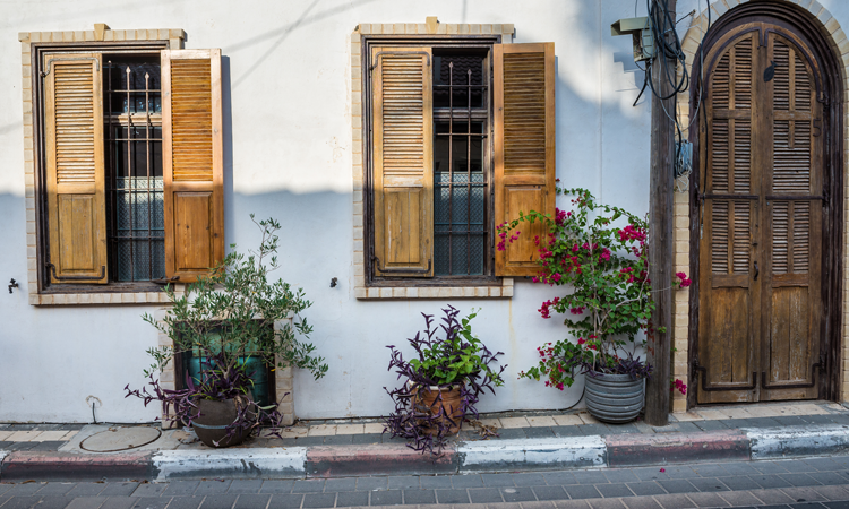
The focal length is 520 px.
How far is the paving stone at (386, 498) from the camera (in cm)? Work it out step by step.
Edges: (369, 498), (402, 496)
Real size ≈ 22.1 cm
Apparent size = sqrt((402 - 369)^2 + (498 - 496)^2) = 33 px
Distance from the camera = focal length * real size / apparent size = 520 * 22.1 / 33 = 348.2 cm
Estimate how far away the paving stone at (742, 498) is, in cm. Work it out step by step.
Edges: (715, 499), (764, 499)
Real size ≈ 32.4 cm
Apparent size = 764 - 715 = 49 px
Distance from the camera = focal length * real size / apparent size = 520 * 32.4 / 49 = 343.8 cm
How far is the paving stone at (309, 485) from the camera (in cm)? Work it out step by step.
Edges: (292, 486), (325, 486)
Real size ≈ 23.6 cm
Apparent size = 325 - 292 = 33 px
Distance from the camera = focal length * real size / apparent size = 520 * 23.6 / 33 = 371.9 cm
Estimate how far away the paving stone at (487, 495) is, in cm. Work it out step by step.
Edges: (468, 494), (501, 494)
Real size ≈ 22.5 cm
Apparent size = 501 - 468 = 33 px
Distance from the camera = focal length * real size / apparent size = 520 * 22.5 / 33 = 354.5 cm
